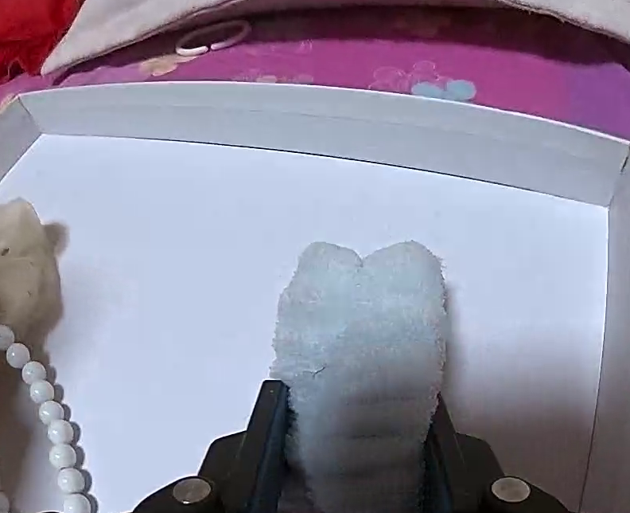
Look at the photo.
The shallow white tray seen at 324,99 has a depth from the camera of 7.5 inches.
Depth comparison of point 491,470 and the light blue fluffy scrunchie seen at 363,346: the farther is the light blue fluffy scrunchie seen at 363,346.
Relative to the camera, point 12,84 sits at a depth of 14.2 inches.
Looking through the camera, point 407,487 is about 3.7 inches away.
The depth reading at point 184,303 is 7.0 inches.
